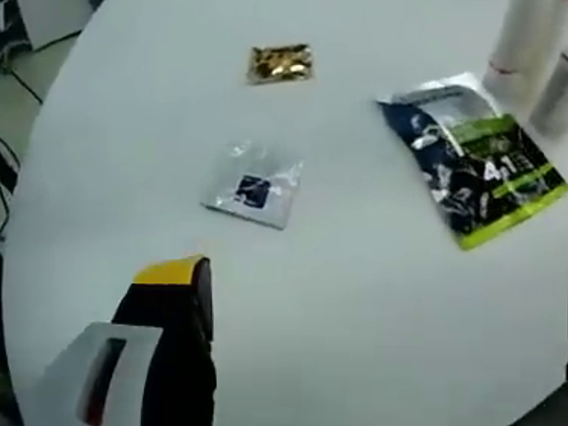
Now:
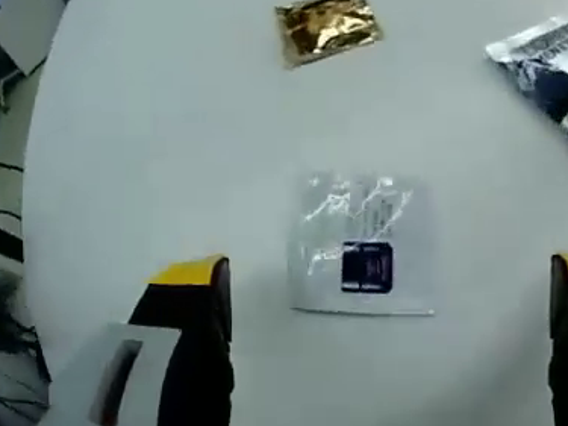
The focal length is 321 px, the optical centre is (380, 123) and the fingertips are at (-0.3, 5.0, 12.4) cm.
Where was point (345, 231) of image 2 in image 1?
[247, 170]
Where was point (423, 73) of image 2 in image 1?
[329, 102]
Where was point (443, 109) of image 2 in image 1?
[332, 124]
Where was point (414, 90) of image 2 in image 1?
[319, 110]
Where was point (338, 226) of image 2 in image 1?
[245, 168]
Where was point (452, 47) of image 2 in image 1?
[355, 91]
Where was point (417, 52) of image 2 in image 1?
[331, 90]
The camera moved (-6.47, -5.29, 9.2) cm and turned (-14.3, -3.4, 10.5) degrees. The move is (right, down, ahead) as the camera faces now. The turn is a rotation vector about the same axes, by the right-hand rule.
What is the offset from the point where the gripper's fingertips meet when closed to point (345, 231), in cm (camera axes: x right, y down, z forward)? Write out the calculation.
Match in image 1: (247, 170)
Lens distortion: small
Corrected for the turn = (247, 170) rotated by (14.3, 3.4, -10.5) degrees = (274, 111)
Shift in y = 111 - 231 = -120 px
Pixels from centre = 111 - 123 = -12 px
Depth = (focal length * move down - pixels from centre * move ahead) / shift = (321 * (-5.29) - (-12) * 9.2) / (-120) = (-1698.09 - (-110.4)) / (-120) = -1587.69 / (-120) = 13.2 cm
Right of the camera: about -1.5 cm
Down from the camera: about 4.6 cm
From the fingertips = (right, down, depth) - fingertips = (-1.5, 4.6, 13.2) - (-0.3, 5.0, 12.4) = (-1.2, -0.4, 0.8) cm
Between the fingers? maybe
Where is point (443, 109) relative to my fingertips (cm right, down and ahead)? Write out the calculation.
Match in image 1: (332, 124)
Lens distortion: small
Corrected for the turn = (332, 124) rotated by (14.3, 3.4, -10.5) degrees = (344, 50)
Shift in x = 344 - 443 = -99 px
Pixels from centre = 344 - 380 = -36 px
Depth = (focal length * move right - pixels from centre * move ahead) / shift = (321 * (-6.47) - (-36) * 9.2) / (-99) = (-2076.87 - (-331.2)) / (-99) = -1745.67 / (-99) = 17.6 cm
Right of the camera = (x - centre x) * depth / focal length = (443 - 380) * 17.6 / 321 = 3.5 cm
Down from the camera = (y - centre y) * depth / focal length = (109 - 123) * 17.6 / 321 = -0.8 cm
From the fingertips = (right, down, depth) - fingertips = (3.5, -0.8, 17.6) - (-0.3, 5.0, 12.4) = (3.8, -5.8, 5.2) cm
Between the fingers? no
